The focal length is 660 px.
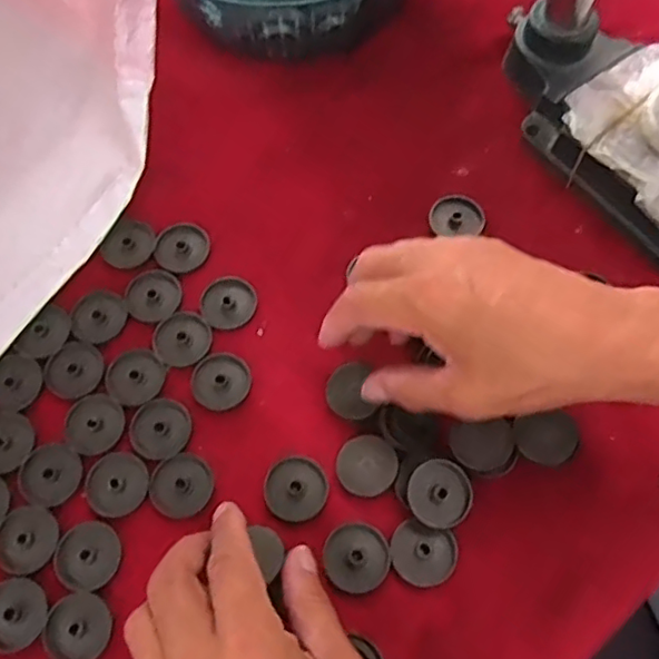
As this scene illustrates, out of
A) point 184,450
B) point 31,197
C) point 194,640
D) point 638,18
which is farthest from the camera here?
point 638,18

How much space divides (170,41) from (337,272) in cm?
21.9

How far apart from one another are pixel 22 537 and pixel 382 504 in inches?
7.35

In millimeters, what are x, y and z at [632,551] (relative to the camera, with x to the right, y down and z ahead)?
(156, 114, 337)

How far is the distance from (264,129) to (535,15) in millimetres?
188

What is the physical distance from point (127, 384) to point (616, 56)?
37.1cm

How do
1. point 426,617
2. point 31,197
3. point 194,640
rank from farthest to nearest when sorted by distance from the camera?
point 31,197 → point 426,617 → point 194,640

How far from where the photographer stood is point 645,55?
0.425 metres

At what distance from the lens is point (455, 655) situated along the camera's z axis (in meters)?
0.317

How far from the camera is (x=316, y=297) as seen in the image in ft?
1.293

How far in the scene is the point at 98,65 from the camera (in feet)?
1.459

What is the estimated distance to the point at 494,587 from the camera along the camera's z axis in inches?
13.02

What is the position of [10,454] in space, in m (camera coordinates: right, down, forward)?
(-0.173, 0.068, 0.356)

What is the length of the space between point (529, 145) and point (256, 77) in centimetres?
19.1

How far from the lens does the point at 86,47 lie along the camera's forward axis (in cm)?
45.0

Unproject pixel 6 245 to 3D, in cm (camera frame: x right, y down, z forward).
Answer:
(-20.2, -5.2, 41.0)

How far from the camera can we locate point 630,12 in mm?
478

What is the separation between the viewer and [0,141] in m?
0.442

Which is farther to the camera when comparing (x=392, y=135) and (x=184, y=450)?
(x=392, y=135)

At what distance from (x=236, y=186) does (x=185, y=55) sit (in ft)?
0.384

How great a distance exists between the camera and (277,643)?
25.2 centimetres

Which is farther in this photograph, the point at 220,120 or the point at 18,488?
the point at 220,120

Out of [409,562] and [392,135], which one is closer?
[409,562]
